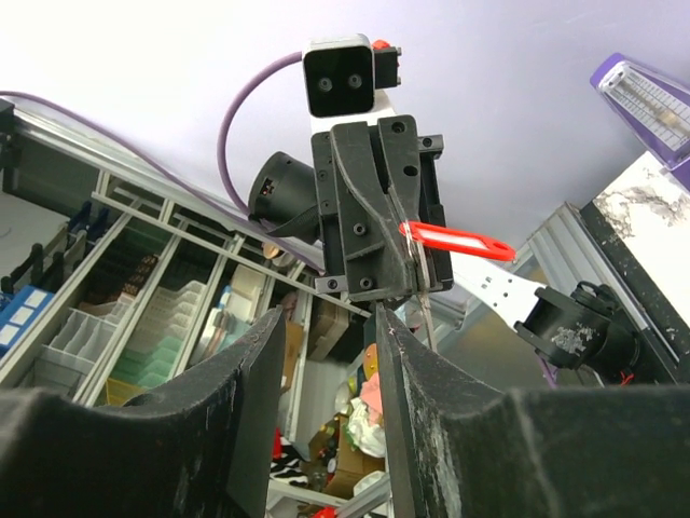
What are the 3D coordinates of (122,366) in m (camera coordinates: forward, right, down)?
(2.033, -1.093, 0.508)

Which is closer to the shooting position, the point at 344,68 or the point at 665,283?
the point at 344,68

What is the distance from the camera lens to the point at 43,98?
63.7 cm

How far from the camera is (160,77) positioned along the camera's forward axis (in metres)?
0.61

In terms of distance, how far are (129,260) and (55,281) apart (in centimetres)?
38.3

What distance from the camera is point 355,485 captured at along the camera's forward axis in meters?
2.03

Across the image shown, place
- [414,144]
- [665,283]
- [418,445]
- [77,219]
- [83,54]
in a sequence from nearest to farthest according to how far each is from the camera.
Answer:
[418,445] < [414,144] < [665,283] < [83,54] < [77,219]

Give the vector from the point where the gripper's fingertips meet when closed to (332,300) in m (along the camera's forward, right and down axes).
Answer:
(2.736, -0.099, 0.247)

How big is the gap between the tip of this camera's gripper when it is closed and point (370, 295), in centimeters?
7.3

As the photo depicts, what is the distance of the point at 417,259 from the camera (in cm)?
16.4

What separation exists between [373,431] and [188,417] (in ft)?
6.79

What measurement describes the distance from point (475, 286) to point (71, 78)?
651 mm

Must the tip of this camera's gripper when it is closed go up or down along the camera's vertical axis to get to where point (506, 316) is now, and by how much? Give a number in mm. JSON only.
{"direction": "down", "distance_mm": 46}

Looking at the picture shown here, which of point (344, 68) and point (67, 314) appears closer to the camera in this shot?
point (344, 68)

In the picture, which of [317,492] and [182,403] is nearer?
[182,403]

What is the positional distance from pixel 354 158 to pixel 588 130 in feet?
1.87

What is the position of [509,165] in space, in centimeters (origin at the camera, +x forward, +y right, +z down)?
(68.6, 26.3, -15.6)

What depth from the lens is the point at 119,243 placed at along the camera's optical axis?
2508 millimetres

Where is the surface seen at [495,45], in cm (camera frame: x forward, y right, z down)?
(57.3, 20.1, -29.4)

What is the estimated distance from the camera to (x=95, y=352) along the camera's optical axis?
197.8 centimetres

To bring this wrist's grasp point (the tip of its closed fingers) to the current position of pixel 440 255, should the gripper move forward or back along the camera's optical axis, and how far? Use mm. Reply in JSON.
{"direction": "forward", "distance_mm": 91}

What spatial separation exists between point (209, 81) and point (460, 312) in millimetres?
624

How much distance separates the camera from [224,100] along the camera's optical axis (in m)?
0.63

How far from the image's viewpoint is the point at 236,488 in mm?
81

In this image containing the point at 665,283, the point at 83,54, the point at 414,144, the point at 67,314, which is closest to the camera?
the point at 414,144

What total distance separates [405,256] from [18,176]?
11.026 feet

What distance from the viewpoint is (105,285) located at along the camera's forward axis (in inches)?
89.80
